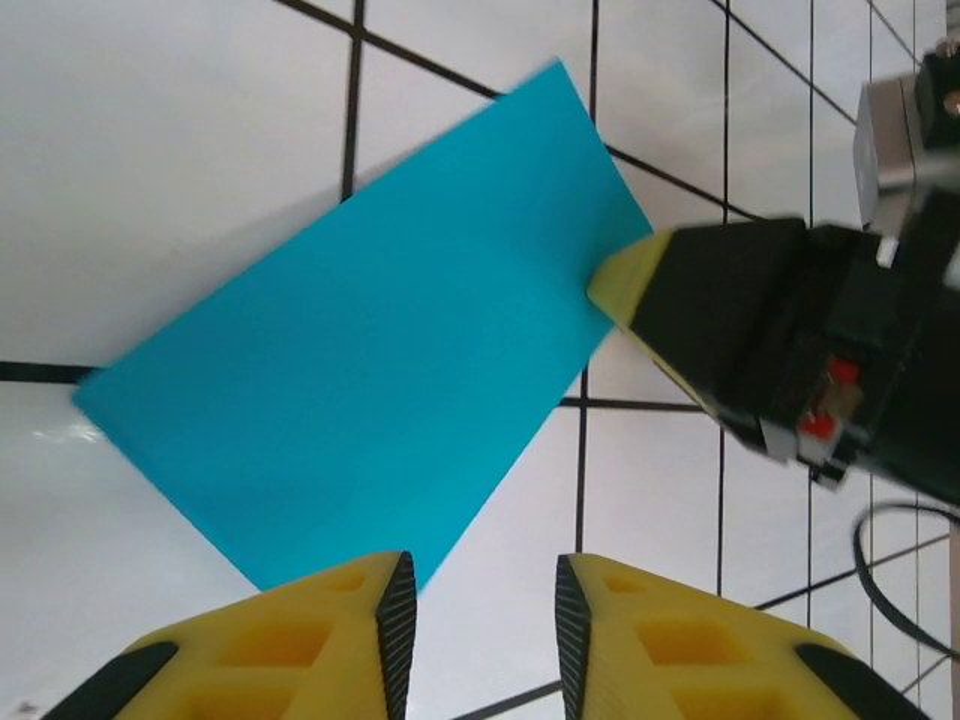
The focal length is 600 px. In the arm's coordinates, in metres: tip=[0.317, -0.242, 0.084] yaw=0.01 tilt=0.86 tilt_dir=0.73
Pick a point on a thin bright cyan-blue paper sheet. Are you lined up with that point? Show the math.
Thin bright cyan-blue paper sheet: pixel (375, 345)
Where the gripper would land, going straight down: (295, 513)
Error right in the image ≈ 0.021 m
Error up in the image ≈ 0.044 m
Image right, in the arm's axes = (cos(yaw), sin(yaw)) = (cos(0.01), sin(0.01)) = (1.000, 0.010)
Image up, in the arm's axes = (-sin(yaw), cos(yaw)) = (-0.010, 1.000)
Move = error right · image right + error up · image up = 0.021 · (1.000, 0.010) + 0.044 · (-0.010, 1.000) = (0.021, 0.044) m
New position = tip + move = (0.317, -0.242) + (0.021, 0.044) = (0.338, -0.198) m
Distance to move = √(0.021² + 0.044²) = 0.049 m
Lined up (within 0.02 m)? 0.049 ≥ 0.02, so no
